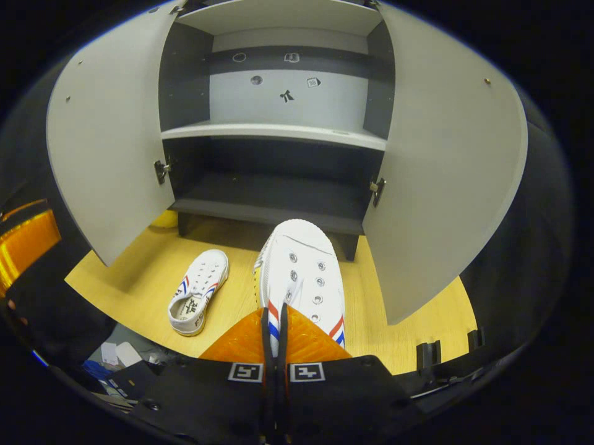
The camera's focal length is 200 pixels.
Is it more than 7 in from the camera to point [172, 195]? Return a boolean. true
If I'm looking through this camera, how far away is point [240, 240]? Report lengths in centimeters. 51.5
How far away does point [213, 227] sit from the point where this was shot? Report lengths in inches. 21.4
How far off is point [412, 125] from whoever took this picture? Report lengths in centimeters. 22.2
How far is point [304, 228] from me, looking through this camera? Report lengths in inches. 7.2
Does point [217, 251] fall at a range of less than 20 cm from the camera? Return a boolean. false
